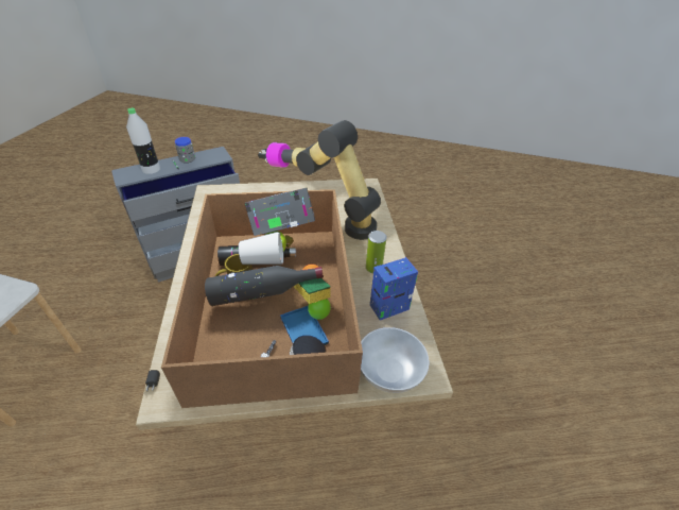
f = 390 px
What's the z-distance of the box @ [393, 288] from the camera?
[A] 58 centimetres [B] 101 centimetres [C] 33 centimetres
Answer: B
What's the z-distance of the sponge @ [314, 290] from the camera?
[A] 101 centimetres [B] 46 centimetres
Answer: A
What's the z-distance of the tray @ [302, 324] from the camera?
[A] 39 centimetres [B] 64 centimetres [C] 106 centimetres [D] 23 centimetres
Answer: C
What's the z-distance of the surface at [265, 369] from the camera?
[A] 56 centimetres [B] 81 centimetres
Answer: B
